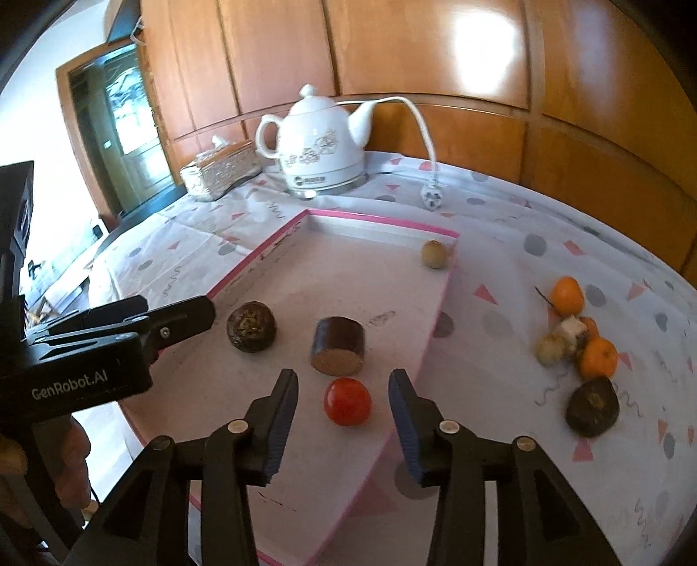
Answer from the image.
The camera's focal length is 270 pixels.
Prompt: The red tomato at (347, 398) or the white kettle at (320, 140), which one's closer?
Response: The red tomato.

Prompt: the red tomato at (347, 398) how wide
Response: 1.1 inches.

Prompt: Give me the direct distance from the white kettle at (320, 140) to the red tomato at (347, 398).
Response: 14.5 inches.

